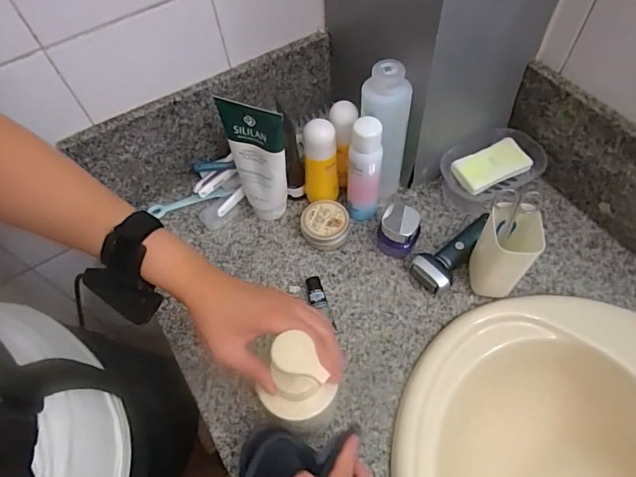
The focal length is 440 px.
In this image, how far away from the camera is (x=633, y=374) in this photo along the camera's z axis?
50.3 cm

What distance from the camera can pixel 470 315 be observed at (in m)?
0.56

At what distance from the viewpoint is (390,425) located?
0.50 metres

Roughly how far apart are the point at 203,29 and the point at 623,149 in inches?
21.58

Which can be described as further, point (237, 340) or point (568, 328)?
point (568, 328)

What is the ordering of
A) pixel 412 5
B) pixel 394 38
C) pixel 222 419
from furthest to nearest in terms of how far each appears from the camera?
pixel 394 38 → pixel 412 5 → pixel 222 419

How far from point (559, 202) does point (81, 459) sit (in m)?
0.66

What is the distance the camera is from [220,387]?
0.53 metres

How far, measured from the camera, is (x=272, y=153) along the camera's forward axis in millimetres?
545

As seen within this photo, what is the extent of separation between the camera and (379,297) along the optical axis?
1.908 feet

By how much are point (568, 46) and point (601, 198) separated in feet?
0.68

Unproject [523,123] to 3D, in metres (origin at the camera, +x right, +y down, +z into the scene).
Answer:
(0.306, -0.172, 0.650)

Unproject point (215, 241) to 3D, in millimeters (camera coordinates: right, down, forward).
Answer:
(-150, 4, 638)

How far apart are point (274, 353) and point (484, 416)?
0.32m

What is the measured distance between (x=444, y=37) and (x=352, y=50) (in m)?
0.16

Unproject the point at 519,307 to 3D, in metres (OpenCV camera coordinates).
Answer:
(0.256, 0.088, 0.555)

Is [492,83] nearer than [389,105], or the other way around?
[389,105]

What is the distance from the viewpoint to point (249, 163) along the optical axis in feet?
1.89

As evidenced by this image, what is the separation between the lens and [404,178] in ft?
2.17

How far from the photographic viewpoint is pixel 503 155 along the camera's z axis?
2.123 feet

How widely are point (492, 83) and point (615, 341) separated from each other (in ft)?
1.46

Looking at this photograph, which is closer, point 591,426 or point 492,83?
point 591,426

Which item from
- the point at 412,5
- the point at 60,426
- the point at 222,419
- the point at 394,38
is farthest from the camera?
the point at 394,38
